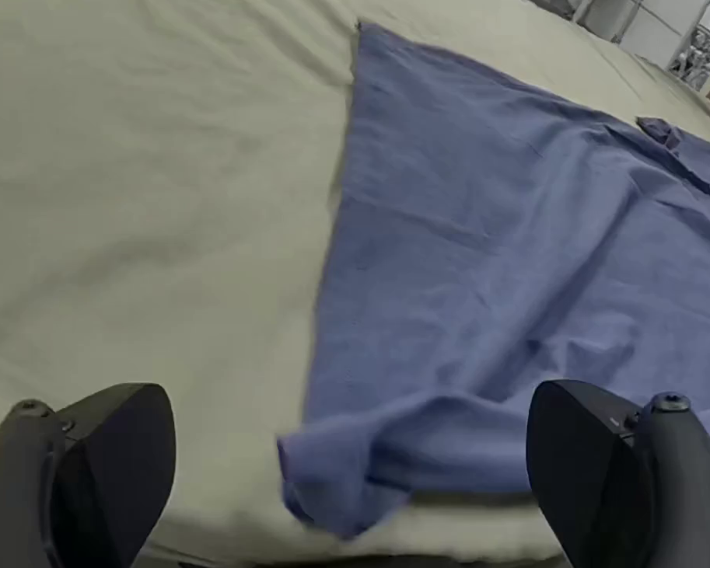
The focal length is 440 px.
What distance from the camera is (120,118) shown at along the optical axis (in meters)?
0.228

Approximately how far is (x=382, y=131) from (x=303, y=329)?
17.1 centimetres

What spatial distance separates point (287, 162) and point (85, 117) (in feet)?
0.424

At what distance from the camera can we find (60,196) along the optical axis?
184 millimetres

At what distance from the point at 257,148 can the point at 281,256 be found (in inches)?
3.18

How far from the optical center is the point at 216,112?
0.259 meters

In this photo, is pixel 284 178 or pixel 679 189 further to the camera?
pixel 679 189

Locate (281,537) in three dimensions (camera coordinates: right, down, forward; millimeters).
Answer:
(-25, 91, 141)

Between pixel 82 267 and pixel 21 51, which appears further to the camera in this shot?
pixel 21 51

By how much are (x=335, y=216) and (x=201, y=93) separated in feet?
0.433

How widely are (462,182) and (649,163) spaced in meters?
0.340

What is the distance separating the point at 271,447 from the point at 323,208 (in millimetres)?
132

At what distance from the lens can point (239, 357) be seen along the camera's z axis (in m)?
0.175

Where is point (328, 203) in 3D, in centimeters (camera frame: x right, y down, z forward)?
(-1.5, -4.5, 24.3)

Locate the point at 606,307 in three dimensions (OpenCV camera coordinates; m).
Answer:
(0.163, 0.022, 0.262)

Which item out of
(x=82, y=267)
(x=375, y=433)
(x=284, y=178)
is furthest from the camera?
(x=284, y=178)

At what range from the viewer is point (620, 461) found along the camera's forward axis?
7.0 cm

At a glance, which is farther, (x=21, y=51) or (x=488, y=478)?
(x=21, y=51)

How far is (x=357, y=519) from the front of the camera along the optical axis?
144 millimetres

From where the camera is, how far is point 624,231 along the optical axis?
0.334m

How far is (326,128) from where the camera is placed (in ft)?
0.932

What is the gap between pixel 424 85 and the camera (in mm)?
363

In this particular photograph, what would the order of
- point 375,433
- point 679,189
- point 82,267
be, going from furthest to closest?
1. point 679,189
2. point 82,267
3. point 375,433
